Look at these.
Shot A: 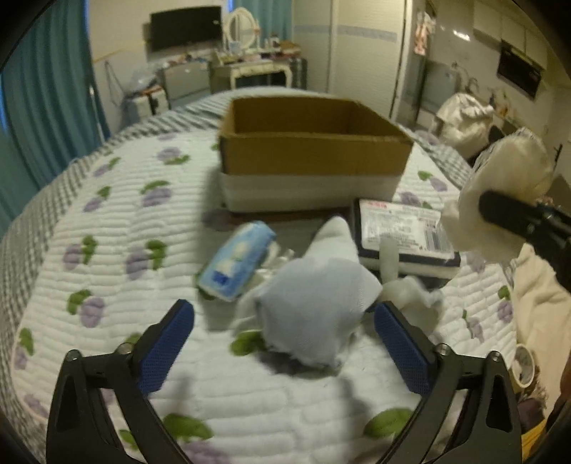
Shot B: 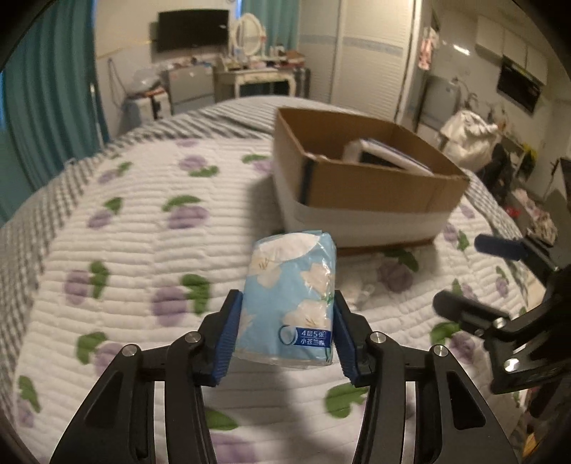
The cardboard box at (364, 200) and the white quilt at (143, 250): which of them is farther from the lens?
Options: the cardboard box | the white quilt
the white quilt
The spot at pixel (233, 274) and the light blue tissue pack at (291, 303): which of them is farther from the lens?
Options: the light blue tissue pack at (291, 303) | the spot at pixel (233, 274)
the spot at pixel (233, 274)
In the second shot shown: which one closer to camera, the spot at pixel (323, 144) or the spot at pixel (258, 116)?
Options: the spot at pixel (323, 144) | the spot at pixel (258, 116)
the spot at pixel (323, 144)
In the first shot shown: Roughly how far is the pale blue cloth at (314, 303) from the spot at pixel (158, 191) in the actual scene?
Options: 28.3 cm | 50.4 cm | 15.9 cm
28.3 cm
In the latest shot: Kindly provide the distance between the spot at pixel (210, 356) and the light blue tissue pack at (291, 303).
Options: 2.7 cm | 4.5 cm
4.5 cm
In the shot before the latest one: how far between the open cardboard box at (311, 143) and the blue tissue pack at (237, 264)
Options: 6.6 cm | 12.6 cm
12.6 cm
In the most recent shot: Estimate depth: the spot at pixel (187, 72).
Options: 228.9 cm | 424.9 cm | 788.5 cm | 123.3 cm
123.3 cm
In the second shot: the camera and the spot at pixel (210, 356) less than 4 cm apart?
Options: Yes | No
No
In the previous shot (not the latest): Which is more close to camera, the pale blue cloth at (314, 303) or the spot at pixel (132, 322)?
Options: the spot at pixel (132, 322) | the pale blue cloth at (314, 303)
the pale blue cloth at (314, 303)
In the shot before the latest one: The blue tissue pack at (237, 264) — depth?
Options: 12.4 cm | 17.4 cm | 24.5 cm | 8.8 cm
17.4 cm
